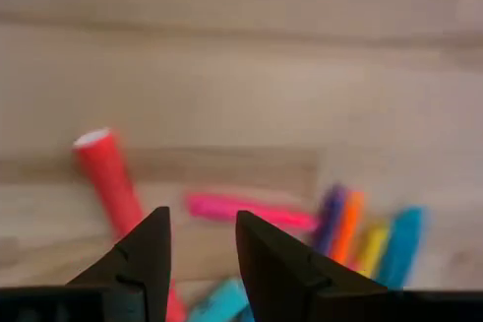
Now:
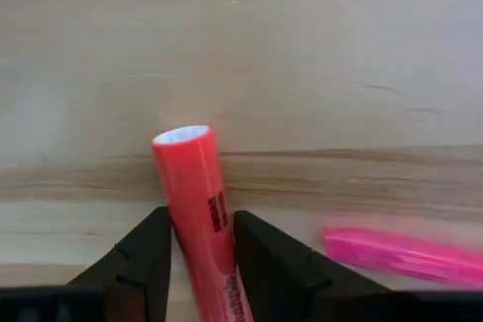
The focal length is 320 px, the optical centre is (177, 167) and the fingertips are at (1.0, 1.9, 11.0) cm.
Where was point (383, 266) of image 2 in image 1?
[220, 215]
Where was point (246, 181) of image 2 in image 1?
[137, 166]
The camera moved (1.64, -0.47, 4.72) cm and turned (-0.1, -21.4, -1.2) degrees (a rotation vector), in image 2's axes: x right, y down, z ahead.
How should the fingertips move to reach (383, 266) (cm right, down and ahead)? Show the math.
Match in image 1: (220, 215)
Lens distortion: small
Corrected for the turn = (220, 215) rotated by (0.1, 21.4, 1.2) degrees = (353, 223)
Shift in y = 223 − 266 = -43 px
Pixels from centre = 223 − 167 = 56 px
Depth = (focal length × move down − pixels from centre × move ahead) ÷ shift = (320 × (-0.47) − 56 × 4.72) ÷ (-43) = (-150.4 − 264.32) ÷ (-43) = -414.72 ÷ (-43) = 9.6 cm
Right of the camera = (x − centre x) × depth ÷ focal length = (383 − 177) × 9.6 ÷ 320 = 6.2 cm
Down from the camera = (y − centre y) × depth ÷ focal length = (266 − 167) × 9.6 ÷ 320 = 3.0 cm
From the fingertips = (right, down, depth) − fingertips = (6.2, 3.0, 9.6) − (1.0, 1.9, 11.0) = (5.2, 1.1, -1.4) cm
Between the fingers? no
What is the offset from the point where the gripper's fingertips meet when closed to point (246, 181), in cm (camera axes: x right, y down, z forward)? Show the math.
Match in image 1: (137, 166)
Lens distortion: small
Corrected for the turn = (137, 166) rotated by (0.1, 21.4, 1.2) degrees = (258, 166)
Shift in y = 166 − 181 = -15 px
Pixels from centre = 166 − 167 = -1 px
Depth = (focal length × move down − pixels from centre × move ahead) ÷ shift = (320 × (-0.47) − (-1) × 4.72) ÷ (-15) = (-150.4 − (-4.72)) ÷ (-15) = -145.68 ÷ (-15) = 9.7 cm
Right of the camera = (x − centre x) × depth ÷ focal length = (246 − 177) × 9.7 ÷ 320 = 2.1 cm
Down from the camera = (y − centre y) × depth ÷ focal length = (181 − 167) × 9.7 ÷ 320 = 0.4 cm
From the fingertips = (right, down, depth) − fingertips = (2.1, 0.4, 9.7) − (1.0, 1.9, 11.0) = (1.1, -1.5, -1.3) cm
Between the fingers? no
